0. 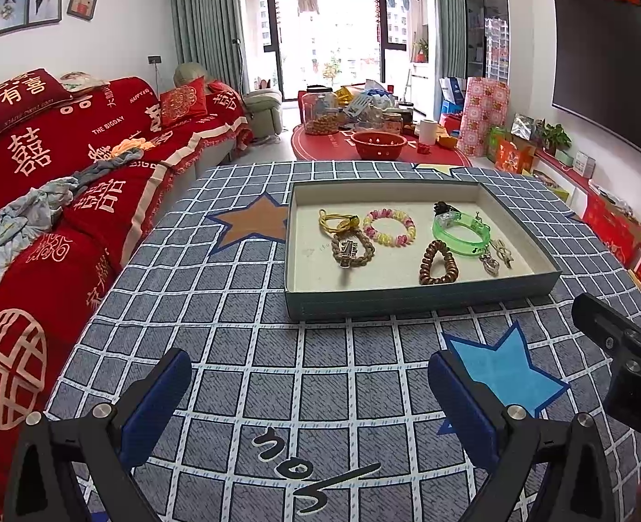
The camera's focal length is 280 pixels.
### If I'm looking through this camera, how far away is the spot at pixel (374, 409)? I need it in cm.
17.5

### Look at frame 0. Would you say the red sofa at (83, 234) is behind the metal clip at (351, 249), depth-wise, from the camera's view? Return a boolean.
true

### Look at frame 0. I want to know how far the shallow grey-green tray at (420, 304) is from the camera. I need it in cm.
23.1

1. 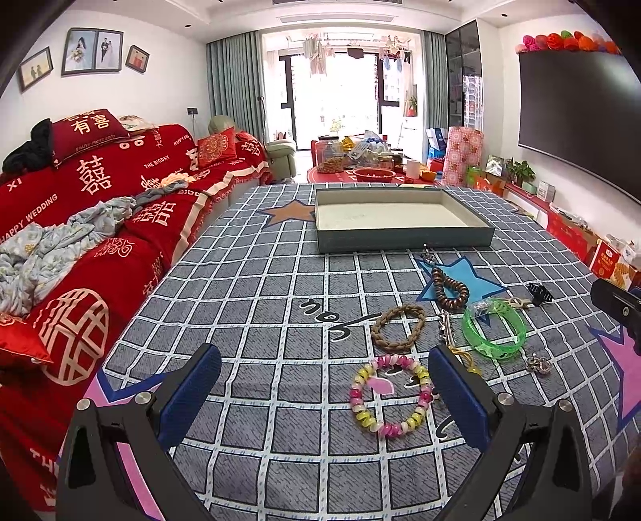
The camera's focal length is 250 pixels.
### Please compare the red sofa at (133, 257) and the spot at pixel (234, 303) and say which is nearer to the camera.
spot at pixel (234, 303)

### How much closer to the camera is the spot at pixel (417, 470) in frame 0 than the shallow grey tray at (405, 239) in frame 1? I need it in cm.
19.8

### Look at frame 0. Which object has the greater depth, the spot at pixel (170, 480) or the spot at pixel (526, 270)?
spot at pixel (526, 270)

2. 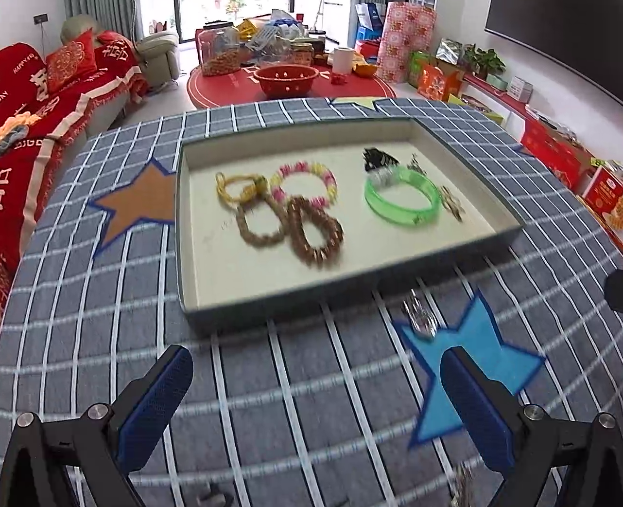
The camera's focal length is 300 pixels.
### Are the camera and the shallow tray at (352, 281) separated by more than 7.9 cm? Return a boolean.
true

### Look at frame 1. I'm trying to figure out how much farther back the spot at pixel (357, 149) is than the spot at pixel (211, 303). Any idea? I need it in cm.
111.2

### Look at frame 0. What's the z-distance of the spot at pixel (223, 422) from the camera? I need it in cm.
16.7

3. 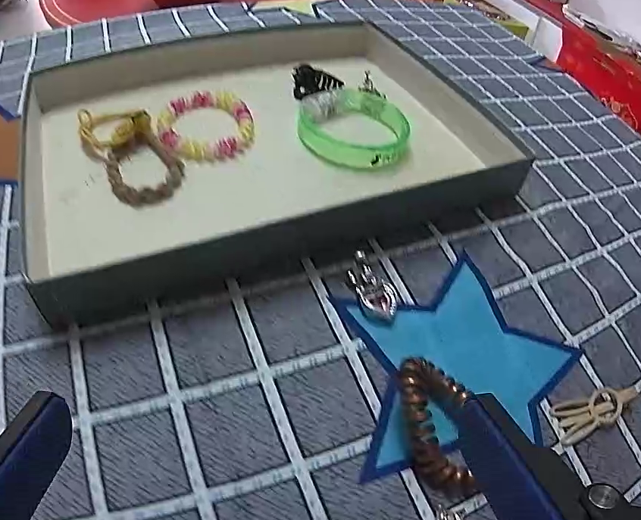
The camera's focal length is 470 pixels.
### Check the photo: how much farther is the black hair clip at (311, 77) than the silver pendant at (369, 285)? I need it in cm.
9.6

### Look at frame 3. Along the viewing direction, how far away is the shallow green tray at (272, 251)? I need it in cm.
21.6

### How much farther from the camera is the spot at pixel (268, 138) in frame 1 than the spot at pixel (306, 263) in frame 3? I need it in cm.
290.9

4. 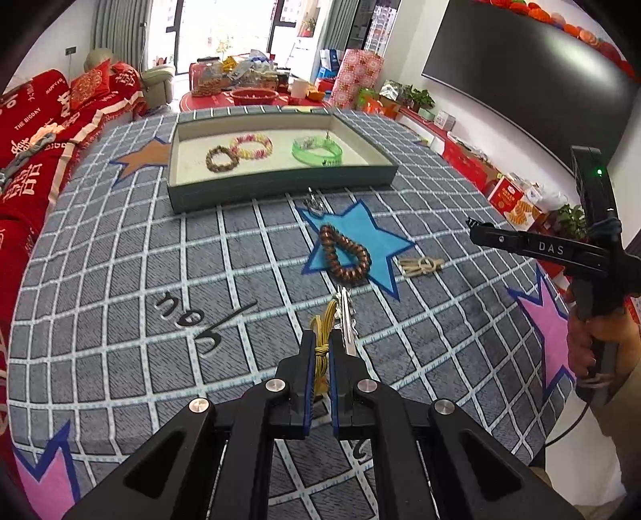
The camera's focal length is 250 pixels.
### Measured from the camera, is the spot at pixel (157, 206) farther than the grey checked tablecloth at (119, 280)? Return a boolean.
true

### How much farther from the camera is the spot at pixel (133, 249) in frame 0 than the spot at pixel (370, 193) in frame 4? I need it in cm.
53.0

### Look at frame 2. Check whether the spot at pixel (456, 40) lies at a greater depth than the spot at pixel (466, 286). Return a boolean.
true

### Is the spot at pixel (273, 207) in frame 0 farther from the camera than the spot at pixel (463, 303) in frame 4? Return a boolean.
true

